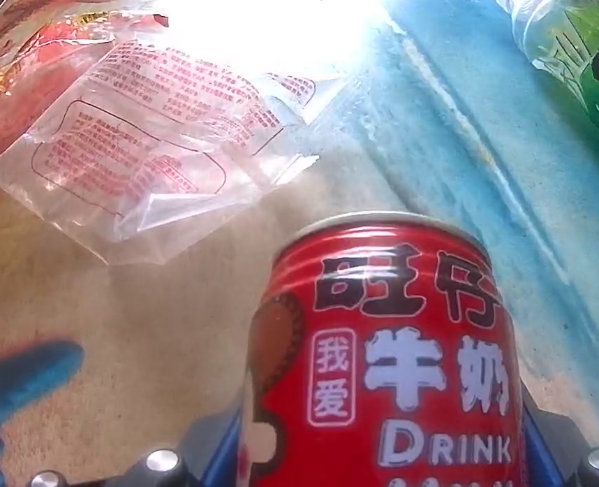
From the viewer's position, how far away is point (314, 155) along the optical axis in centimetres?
17.7

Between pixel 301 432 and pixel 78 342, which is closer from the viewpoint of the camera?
pixel 301 432

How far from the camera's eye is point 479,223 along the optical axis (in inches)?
6.38

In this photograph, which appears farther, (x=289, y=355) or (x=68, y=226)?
(x=68, y=226)

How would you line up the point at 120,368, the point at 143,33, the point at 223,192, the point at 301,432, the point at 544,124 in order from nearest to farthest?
1. the point at 301,432
2. the point at 120,368
3. the point at 223,192
4. the point at 143,33
5. the point at 544,124

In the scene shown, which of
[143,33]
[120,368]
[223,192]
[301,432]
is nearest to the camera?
[301,432]

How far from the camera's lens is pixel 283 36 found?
0.233 m

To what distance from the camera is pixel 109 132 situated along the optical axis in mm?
147

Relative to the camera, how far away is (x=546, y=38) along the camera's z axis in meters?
0.206

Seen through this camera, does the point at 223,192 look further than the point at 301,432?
Yes

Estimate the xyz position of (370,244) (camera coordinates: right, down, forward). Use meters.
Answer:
(0.015, 0.000, 0.088)

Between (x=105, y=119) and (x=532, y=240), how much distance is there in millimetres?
177

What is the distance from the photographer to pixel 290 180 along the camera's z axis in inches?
6.56

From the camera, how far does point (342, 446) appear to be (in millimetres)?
67

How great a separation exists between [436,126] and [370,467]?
0.170 m

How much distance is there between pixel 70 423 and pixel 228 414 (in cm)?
6.2

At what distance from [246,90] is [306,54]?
0.084m

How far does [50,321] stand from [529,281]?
17.9cm

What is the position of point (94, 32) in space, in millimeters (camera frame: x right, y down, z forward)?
(-100, -98, 168)

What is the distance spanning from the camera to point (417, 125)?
19.3cm

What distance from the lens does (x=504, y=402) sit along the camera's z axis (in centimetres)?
7.3

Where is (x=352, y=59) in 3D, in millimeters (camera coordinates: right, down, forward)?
(26, -102, 222)

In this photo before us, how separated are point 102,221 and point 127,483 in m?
0.096
